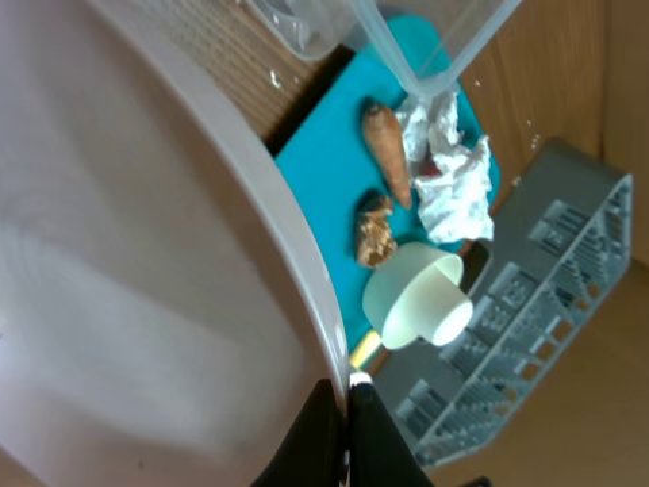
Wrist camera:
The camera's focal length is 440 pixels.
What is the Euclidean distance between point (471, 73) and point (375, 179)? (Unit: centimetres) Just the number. 12.8
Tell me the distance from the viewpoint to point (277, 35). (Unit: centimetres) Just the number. 24.5
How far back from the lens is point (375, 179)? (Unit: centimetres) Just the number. 36.7
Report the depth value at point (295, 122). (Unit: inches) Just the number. 11.4
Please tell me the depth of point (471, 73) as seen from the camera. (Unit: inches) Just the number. 14.8
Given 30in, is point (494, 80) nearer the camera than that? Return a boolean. True
